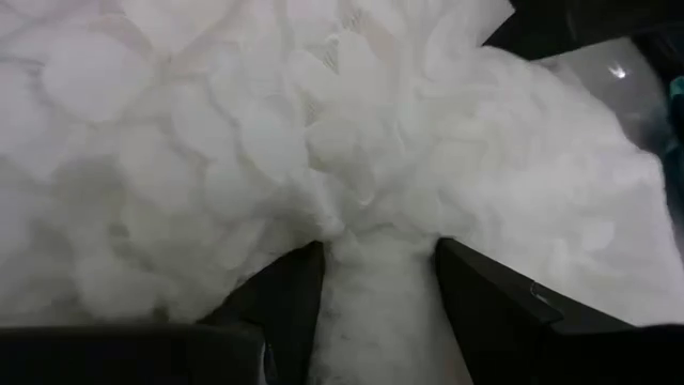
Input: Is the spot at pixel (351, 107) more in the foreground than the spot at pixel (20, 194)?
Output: no
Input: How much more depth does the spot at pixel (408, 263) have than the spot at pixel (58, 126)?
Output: Behind the spot at pixel (58, 126), at a greater camera distance, sits the spot at pixel (408, 263), by 0.024 m.
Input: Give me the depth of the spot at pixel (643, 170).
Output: The distance between the lens and the spot at pixel (643, 170) is 0.153 m.
